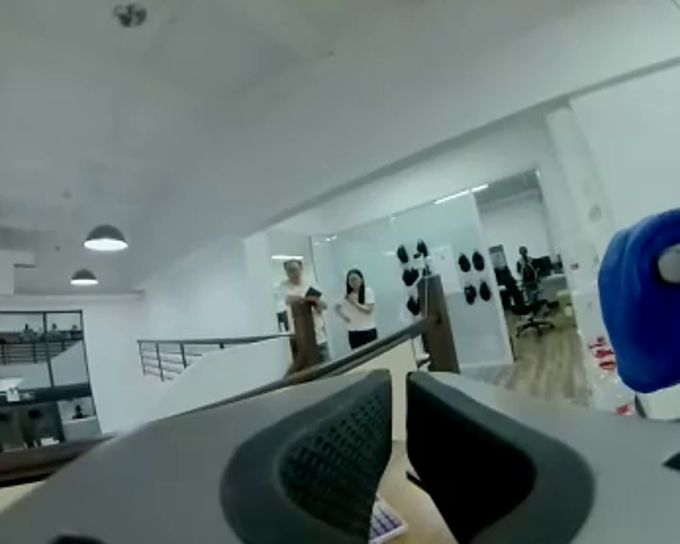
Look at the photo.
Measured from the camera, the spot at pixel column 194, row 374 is 2214mm away.
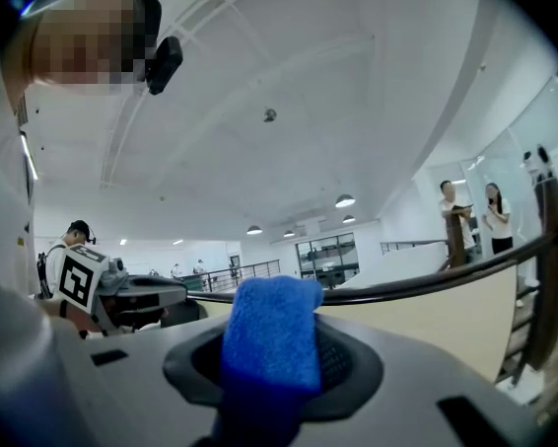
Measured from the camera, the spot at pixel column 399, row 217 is 3439mm away.
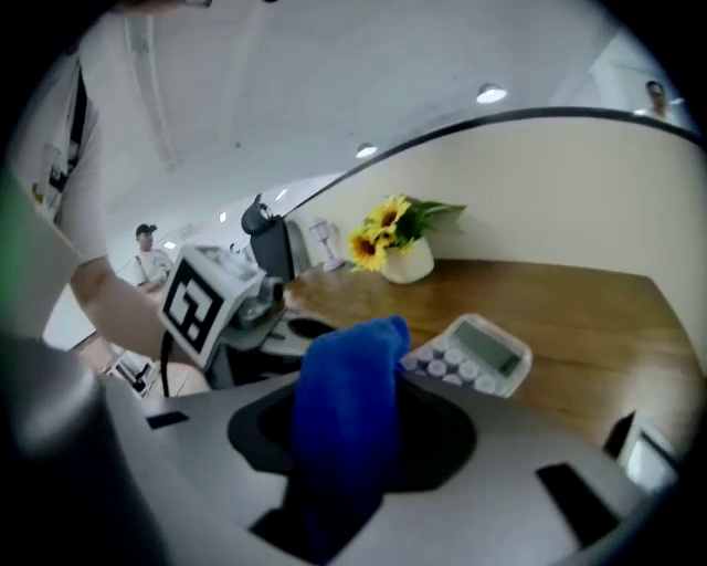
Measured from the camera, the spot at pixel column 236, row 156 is 2648mm away.
